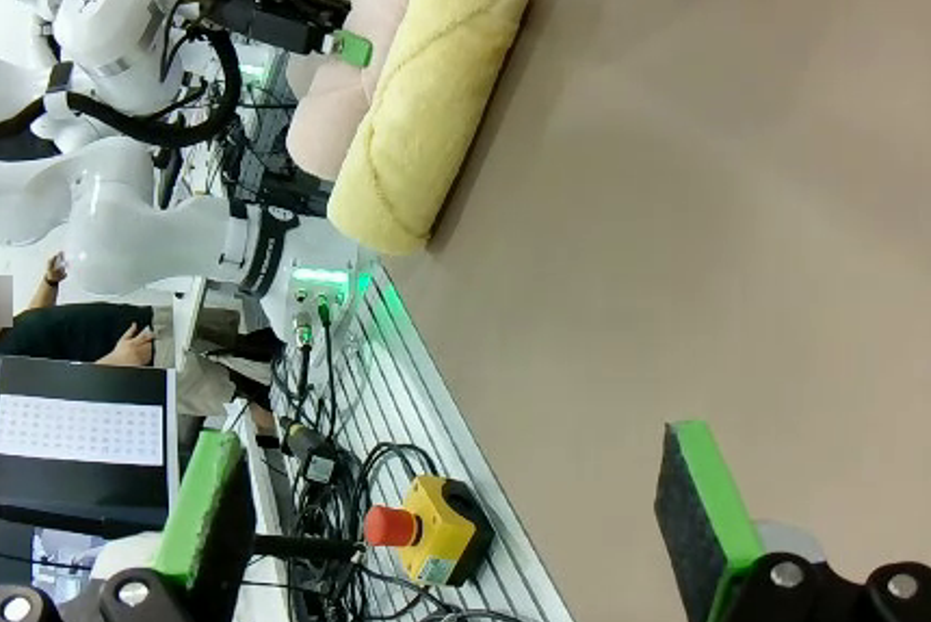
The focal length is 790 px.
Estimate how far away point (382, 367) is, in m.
0.964
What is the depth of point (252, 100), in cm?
208.6
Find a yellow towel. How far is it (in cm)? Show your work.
Pixel: (460, 22)
Endpoints: (382, 77), (478, 116)
Span in pixels = √((478 − 382)² + (116 − 77)²) = 104 px
Actual span ≈ 7.2 cm
Distance from the camera = focal length × actual span / span in pixels = 790 × 7.2 / 104 = 54.7 cm
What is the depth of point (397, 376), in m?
0.917
